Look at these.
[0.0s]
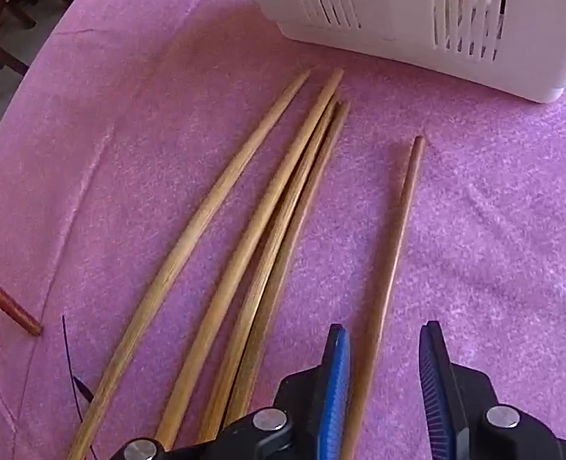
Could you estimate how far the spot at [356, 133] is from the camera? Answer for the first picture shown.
roughly 16.4 centimetres
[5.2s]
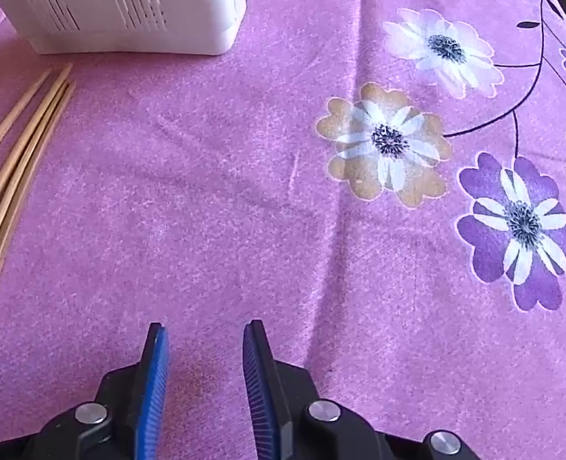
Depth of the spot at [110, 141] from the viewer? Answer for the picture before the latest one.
roughly 21.4 centimetres
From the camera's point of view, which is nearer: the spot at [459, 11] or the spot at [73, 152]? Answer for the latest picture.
the spot at [73, 152]
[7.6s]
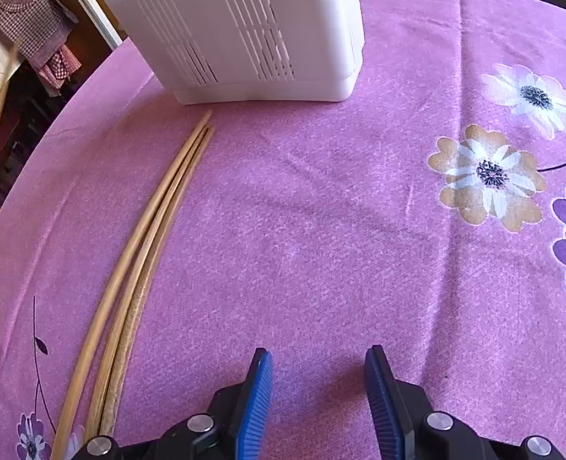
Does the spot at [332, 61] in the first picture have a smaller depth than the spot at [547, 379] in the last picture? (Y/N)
N
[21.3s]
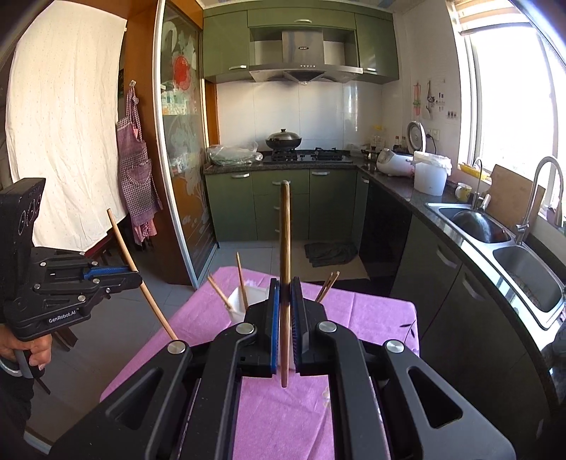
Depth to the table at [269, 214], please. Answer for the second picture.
roughly 15.8 centimetres
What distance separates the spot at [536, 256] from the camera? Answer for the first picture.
roughly 12.8 centimetres
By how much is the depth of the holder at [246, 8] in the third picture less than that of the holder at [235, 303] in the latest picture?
19.9 centimetres
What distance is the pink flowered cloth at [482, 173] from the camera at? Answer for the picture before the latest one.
roughly 14.4 centimetres
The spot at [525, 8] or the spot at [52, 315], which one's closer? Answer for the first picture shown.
the spot at [525, 8]
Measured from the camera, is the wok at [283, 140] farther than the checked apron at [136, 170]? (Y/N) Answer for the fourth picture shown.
Y
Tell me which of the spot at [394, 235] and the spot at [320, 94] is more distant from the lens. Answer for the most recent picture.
the spot at [320, 94]
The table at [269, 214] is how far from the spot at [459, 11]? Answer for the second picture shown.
roughly 19.3 centimetres
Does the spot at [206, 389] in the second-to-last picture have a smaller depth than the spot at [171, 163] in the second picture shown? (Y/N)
Y
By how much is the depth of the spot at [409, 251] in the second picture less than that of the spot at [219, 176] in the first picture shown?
2.9 centimetres
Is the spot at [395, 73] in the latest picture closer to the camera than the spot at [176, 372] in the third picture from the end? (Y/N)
N
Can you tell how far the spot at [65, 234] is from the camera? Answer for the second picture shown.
roughly 15.4 centimetres
